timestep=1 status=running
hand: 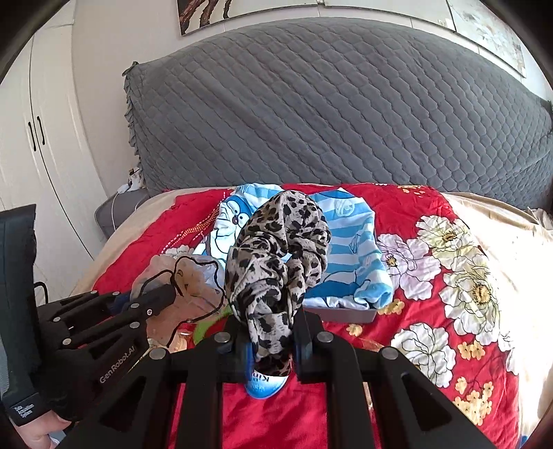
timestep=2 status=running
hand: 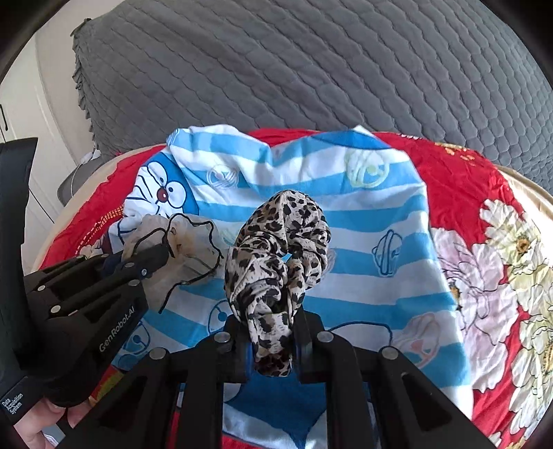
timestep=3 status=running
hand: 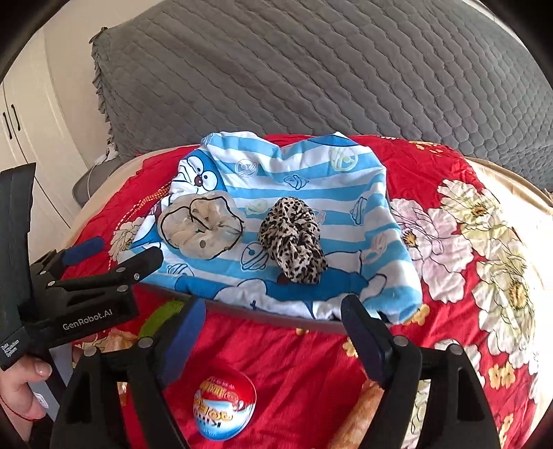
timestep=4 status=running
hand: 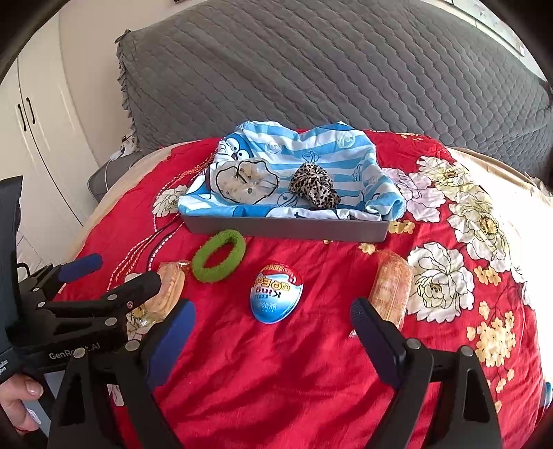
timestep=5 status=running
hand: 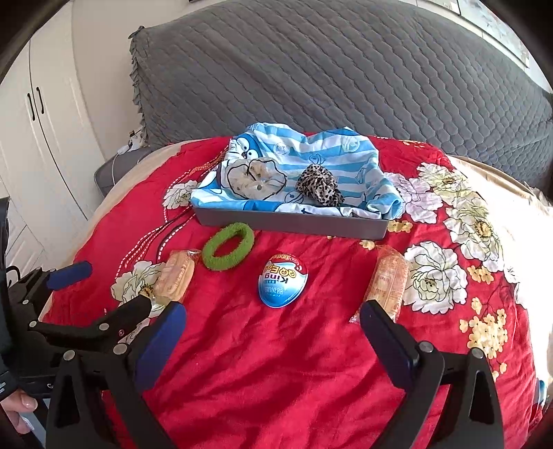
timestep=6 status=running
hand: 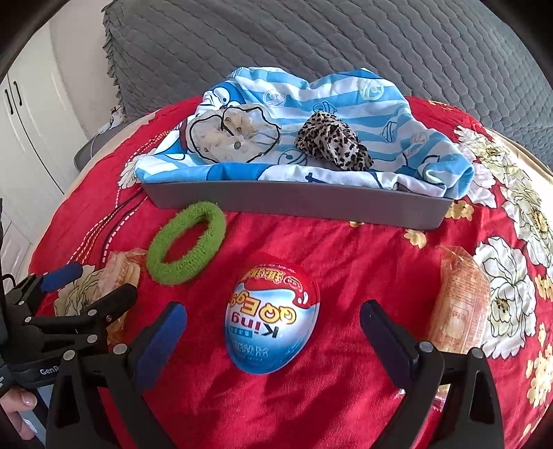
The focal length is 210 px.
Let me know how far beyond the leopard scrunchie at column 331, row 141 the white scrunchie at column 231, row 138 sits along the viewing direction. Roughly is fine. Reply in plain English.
The range offset of the white scrunchie at column 231, row 138 beyond the leopard scrunchie at column 331, row 141 is 0.04 m.
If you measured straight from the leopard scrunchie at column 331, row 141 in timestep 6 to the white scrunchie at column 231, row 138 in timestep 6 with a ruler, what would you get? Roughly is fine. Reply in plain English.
Measured point to point, the leopard scrunchie at column 331, row 141 in timestep 6 and the white scrunchie at column 231, row 138 in timestep 6 are 0.11 m apart.
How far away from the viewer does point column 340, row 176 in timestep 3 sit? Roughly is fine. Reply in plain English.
From where the picture was taken, point column 340, row 176 in timestep 3 is about 0.27 m away.
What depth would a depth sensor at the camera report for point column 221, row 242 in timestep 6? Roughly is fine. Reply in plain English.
In camera coordinates, point column 221, row 242 in timestep 6 has a depth of 0.17 m.
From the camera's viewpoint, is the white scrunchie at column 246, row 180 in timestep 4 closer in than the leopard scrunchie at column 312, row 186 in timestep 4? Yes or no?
No
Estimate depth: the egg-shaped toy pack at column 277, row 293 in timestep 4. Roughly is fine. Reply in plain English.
In camera coordinates, the egg-shaped toy pack at column 277, row 293 in timestep 4 has a depth of 0.20 m.
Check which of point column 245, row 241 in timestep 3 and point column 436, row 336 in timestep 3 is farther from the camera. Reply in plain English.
Measured from the camera, the farther of point column 245, row 241 in timestep 3 and point column 436, row 336 in timestep 3 is point column 245, row 241 in timestep 3.
